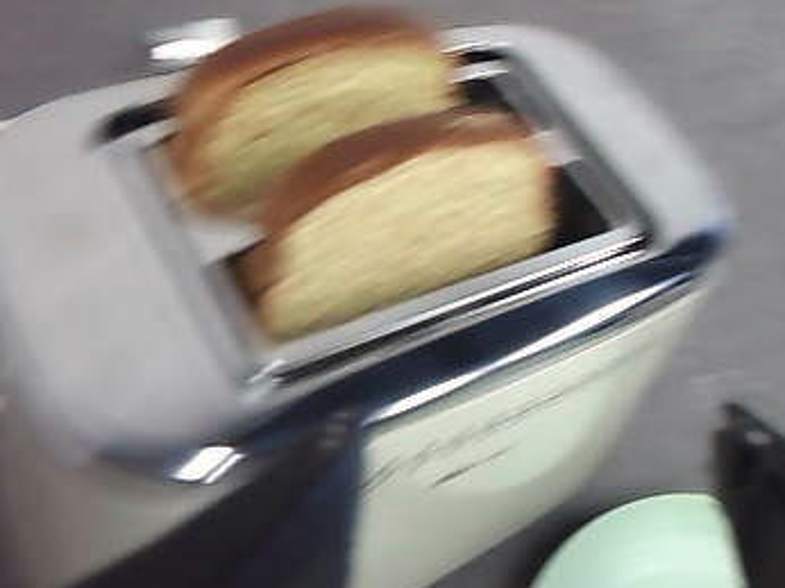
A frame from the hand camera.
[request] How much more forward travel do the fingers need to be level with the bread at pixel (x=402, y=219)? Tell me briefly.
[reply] 17.9 cm ahead.
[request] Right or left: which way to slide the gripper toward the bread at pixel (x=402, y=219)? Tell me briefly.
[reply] The bread at pixel (x=402, y=219)? left.
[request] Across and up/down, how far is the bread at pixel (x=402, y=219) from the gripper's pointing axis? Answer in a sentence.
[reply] Move 4.3 cm to the left and 3.4 cm down.
